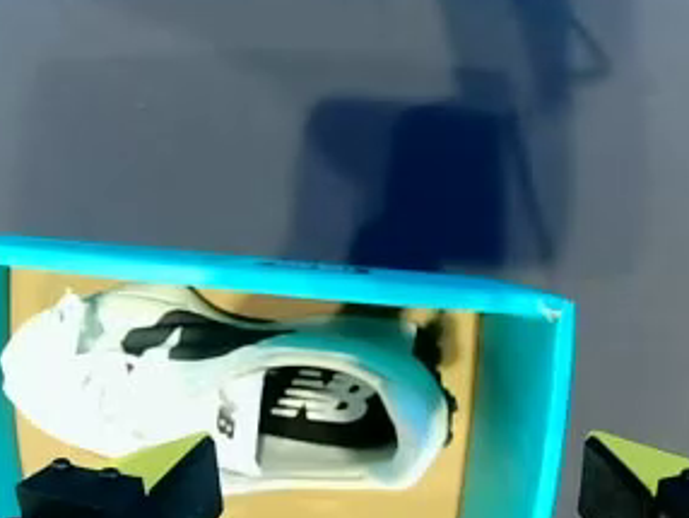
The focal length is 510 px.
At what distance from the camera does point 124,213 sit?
1.119 ft

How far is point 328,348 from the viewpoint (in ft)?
0.80

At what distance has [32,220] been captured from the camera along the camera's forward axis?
0.35 meters

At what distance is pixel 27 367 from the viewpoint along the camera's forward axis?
0.890 feet

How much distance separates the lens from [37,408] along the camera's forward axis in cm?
27.3

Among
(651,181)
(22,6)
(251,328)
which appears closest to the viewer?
(251,328)

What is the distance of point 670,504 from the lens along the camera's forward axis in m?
0.06

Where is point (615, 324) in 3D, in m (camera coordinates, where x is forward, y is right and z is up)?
(0.324, 0.191, -0.048)

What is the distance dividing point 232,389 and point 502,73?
0.878 ft

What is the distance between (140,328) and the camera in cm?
27.9

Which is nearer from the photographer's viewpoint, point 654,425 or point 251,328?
point 251,328

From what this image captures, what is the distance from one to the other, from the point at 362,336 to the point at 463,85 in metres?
0.18

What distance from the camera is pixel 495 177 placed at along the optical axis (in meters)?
0.33

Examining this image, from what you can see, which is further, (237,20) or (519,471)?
(237,20)

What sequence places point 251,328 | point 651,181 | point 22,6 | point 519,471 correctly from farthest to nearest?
1. point 22,6
2. point 651,181
3. point 251,328
4. point 519,471

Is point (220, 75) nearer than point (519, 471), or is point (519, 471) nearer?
point (519, 471)

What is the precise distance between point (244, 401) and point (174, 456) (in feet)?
0.46

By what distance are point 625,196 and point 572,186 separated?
0.04 m

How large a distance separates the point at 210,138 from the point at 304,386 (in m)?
0.18

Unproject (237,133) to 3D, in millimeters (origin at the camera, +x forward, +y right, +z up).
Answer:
(337, -74, 85)

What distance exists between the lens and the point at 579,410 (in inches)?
12.82

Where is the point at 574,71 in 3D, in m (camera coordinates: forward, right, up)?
(0.324, 0.164, 0.137)

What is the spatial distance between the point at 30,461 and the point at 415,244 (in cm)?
35.9
